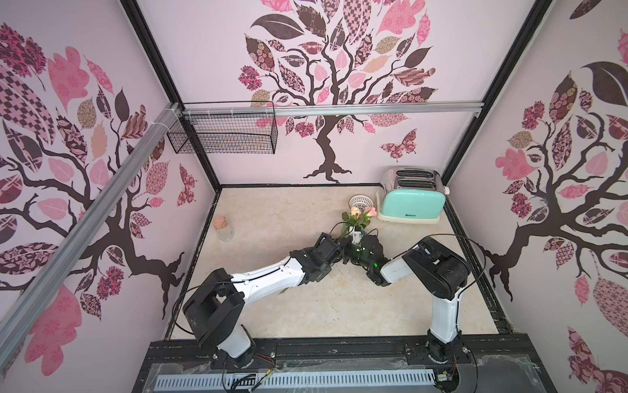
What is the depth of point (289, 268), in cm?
56.5
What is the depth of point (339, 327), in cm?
80.9
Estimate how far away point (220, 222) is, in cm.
95.0
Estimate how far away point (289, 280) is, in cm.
56.2
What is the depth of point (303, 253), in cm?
63.1
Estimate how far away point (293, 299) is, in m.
0.87
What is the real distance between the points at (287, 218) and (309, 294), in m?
0.37
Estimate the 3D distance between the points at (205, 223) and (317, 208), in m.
0.54
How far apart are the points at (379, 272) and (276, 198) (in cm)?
66.1
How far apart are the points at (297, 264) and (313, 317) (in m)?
0.34
